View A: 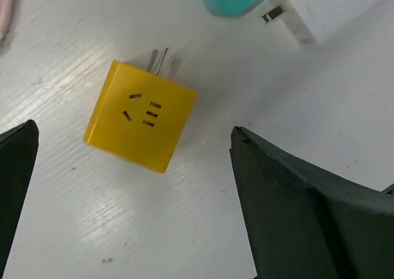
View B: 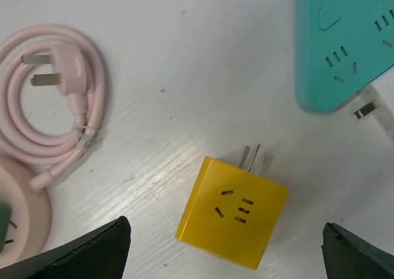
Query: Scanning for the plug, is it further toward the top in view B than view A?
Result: no
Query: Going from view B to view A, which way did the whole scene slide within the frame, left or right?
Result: left
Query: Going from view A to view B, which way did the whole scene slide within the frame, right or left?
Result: right
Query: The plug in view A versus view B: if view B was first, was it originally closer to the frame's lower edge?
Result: yes
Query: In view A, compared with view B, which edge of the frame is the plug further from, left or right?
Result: right
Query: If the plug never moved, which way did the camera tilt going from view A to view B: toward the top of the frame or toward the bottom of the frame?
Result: toward the top of the frame
